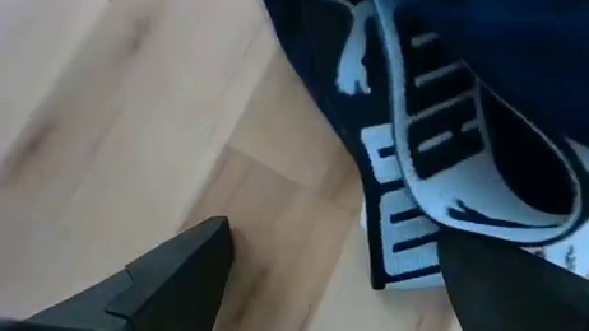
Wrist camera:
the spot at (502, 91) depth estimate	0.075 m
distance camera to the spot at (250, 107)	0.114 m
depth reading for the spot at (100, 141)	0.102 m
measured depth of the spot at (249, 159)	0.113 m
